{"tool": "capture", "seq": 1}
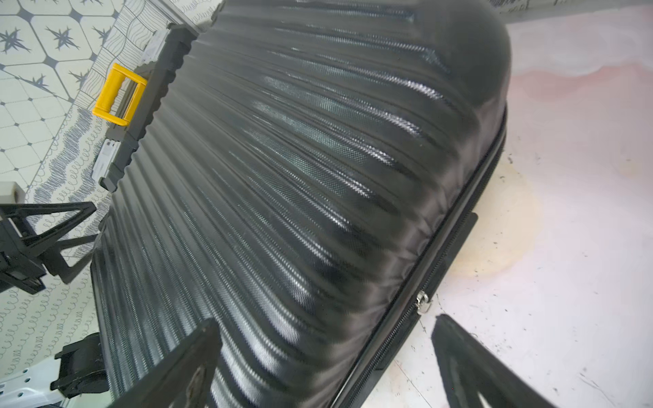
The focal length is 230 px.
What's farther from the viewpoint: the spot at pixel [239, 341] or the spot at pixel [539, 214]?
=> The spot at pixel [539, 214]
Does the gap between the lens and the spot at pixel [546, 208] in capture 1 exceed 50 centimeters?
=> No
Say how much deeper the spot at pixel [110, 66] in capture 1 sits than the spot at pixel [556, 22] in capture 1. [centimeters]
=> Around 30.1 centimeters
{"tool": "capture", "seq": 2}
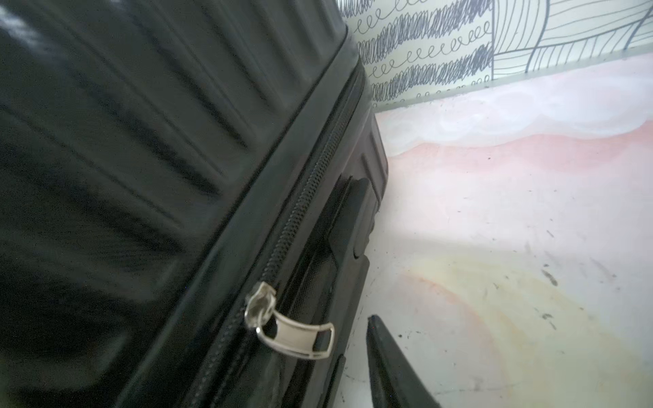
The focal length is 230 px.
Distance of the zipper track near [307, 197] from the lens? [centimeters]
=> Around 11.2 centimeters
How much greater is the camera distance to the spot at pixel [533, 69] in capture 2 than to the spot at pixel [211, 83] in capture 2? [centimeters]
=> Around 16.2 centimeters
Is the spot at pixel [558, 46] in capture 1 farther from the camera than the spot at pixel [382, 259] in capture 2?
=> Yes
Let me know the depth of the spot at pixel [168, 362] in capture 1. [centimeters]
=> Around 7.0 centimeters
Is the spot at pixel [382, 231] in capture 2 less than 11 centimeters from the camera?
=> No
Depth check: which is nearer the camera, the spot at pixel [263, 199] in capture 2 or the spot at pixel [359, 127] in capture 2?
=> The spot at pixel [263, 199] in capture 2
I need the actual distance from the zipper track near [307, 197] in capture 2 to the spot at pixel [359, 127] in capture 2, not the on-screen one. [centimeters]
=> Around 6.6 centimeters
